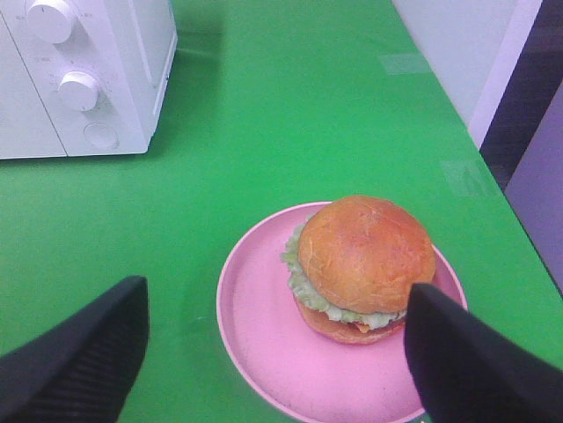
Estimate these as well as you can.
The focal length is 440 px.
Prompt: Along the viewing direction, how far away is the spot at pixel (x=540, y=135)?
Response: 105 cm.

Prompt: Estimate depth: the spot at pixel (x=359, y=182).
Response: 50 cm.

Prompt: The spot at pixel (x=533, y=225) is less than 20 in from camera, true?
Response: No.

